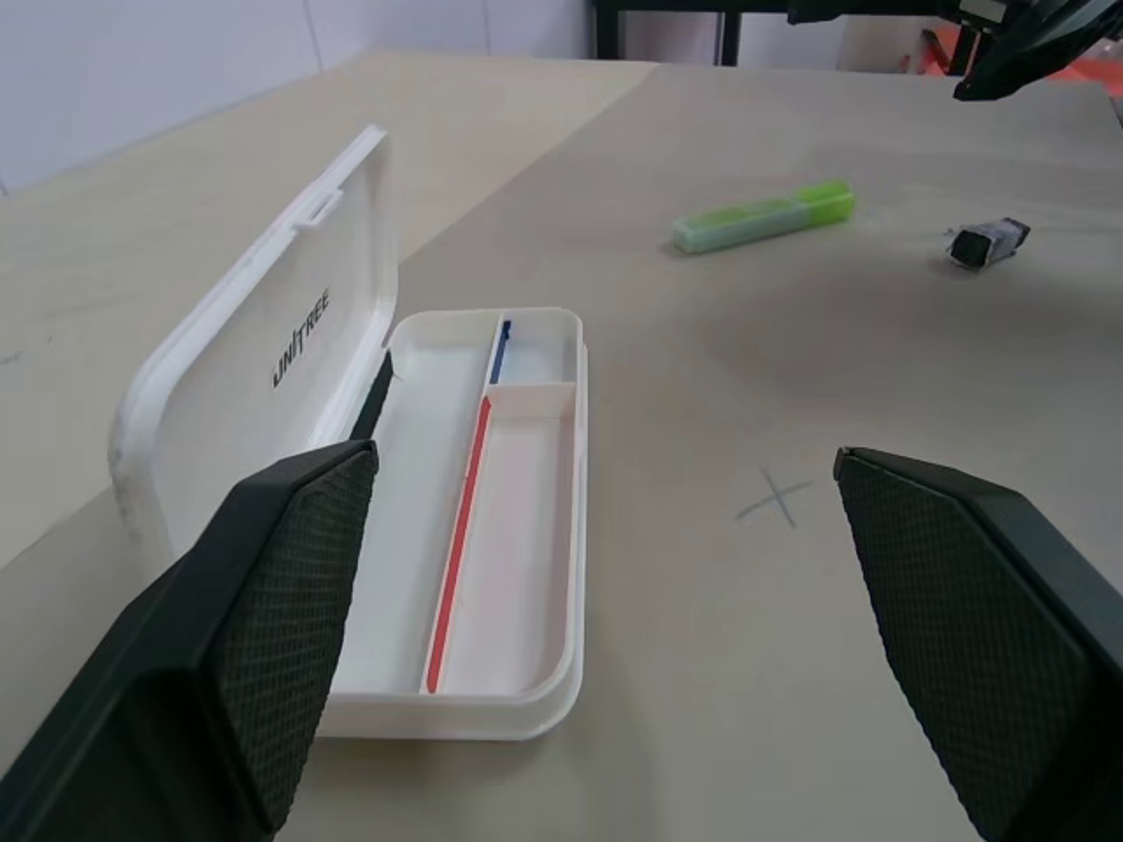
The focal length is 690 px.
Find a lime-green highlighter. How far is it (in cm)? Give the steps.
Pixel: (825, 202)
Opposite edges: (675, 237), (855, 197)
Span in the image = sqrt((855 - 675)**2 + (237 - 197)**2) = 184 px
Actual span ~ 10.2 cm
Depth = focal length * actual span / span in the image = 690 * 10.2 / 184 = 38.2 cm
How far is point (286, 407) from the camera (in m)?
0.186
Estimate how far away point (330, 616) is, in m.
0.083
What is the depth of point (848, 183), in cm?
41.9
